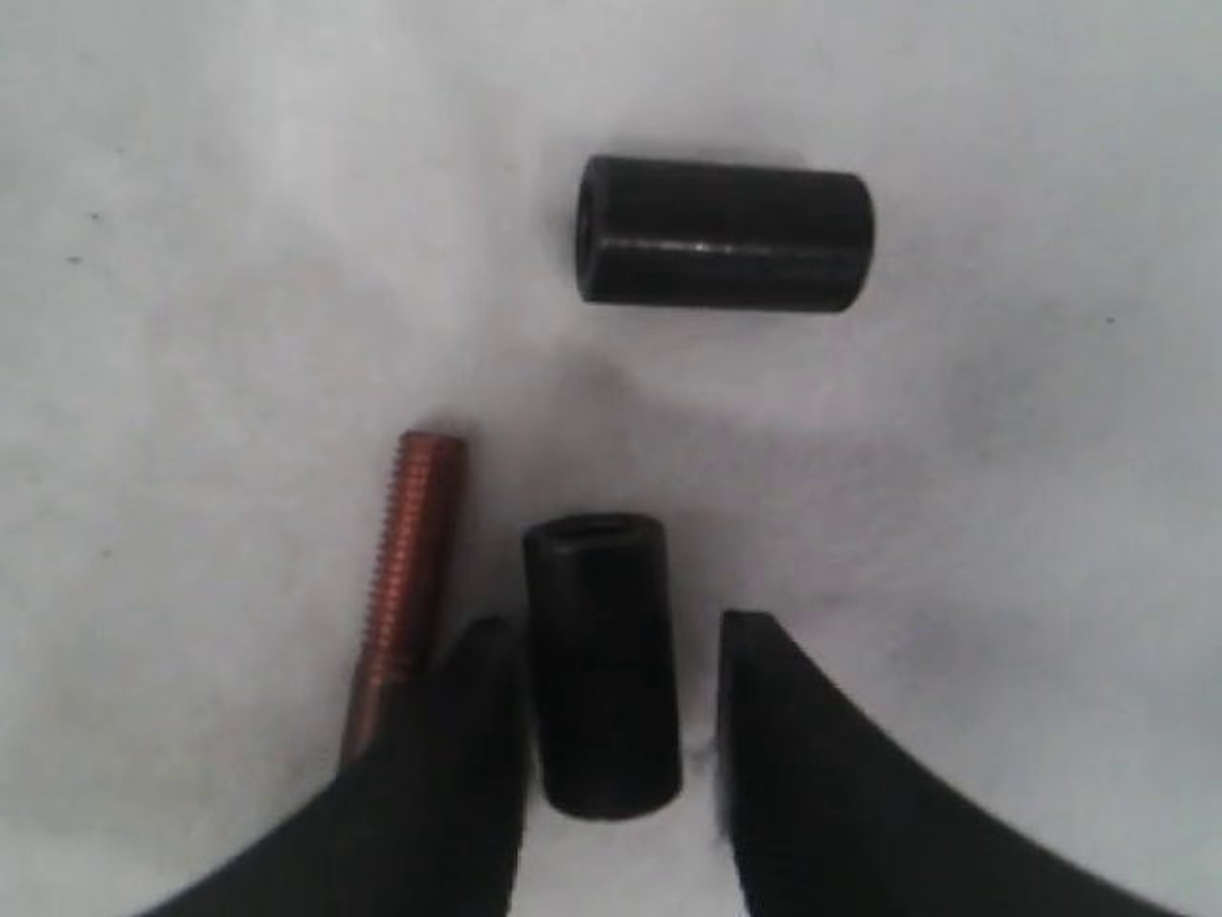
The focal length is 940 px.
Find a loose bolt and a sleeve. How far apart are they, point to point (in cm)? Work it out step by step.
Loose bolt: pixel (403, 562), depth ≈ 11.4 cm
Sleeve: pixel (600, 602), depth ≈ 10.8 cm
Offset in the image plane ≈ 2.4 cm
Depth offset = 11.4 - 10.8 = 0.6 cm
Distance = √(offset in the image plane² + depth offset²) = √(2.4² + 0.6²) = 2.5 cm
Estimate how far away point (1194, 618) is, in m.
0.146
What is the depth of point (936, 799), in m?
0.075
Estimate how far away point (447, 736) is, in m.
0.086
